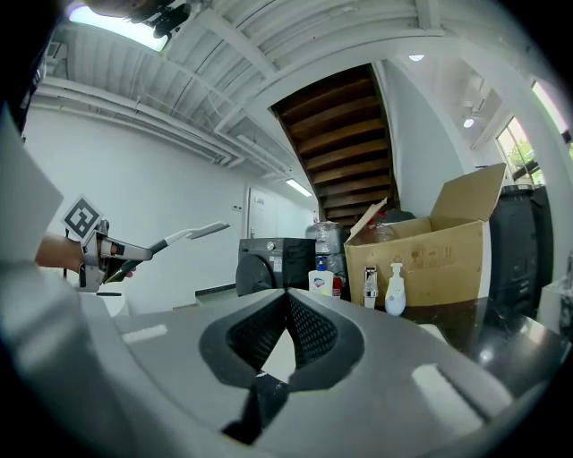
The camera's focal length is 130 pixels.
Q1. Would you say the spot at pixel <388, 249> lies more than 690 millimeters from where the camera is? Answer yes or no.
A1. no

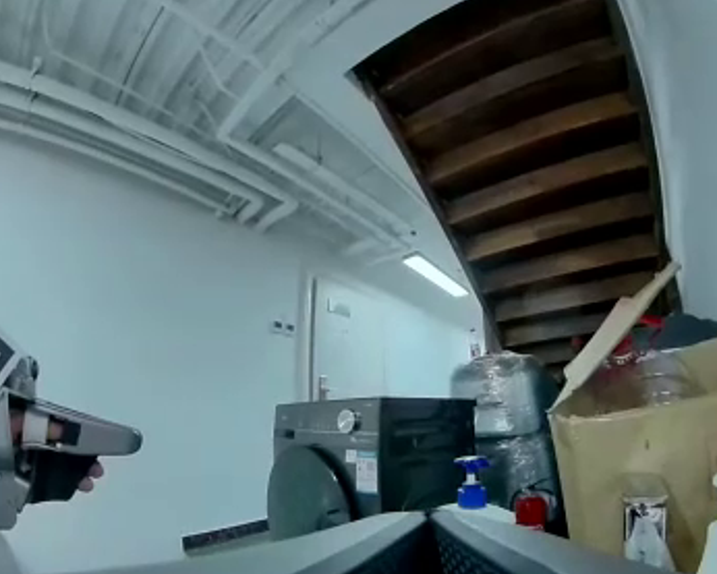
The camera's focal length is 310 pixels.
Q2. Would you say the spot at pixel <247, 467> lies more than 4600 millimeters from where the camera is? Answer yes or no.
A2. no

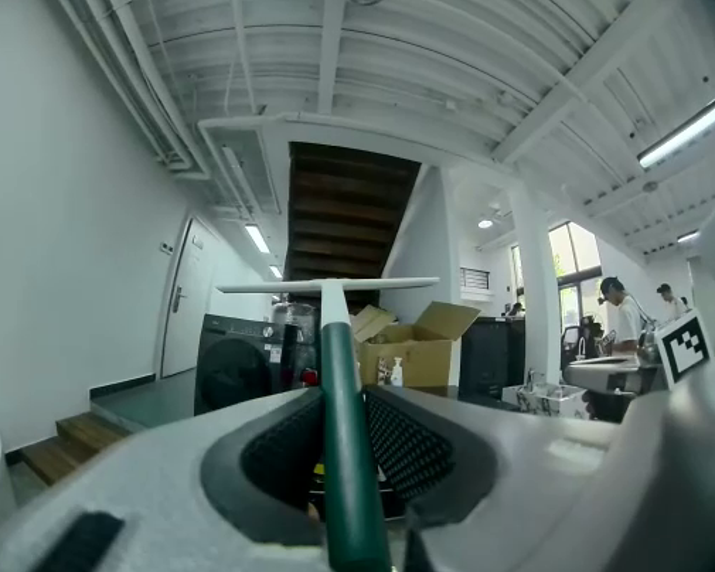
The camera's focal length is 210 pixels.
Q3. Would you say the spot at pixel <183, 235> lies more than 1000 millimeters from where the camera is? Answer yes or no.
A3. yes

